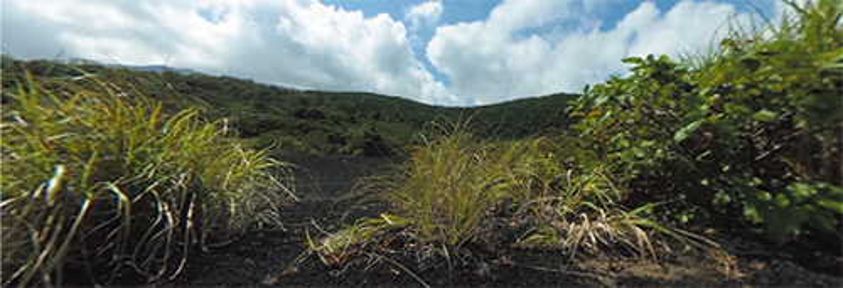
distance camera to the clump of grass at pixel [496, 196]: 4.3 ft.
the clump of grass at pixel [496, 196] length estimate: 3.6 ft.
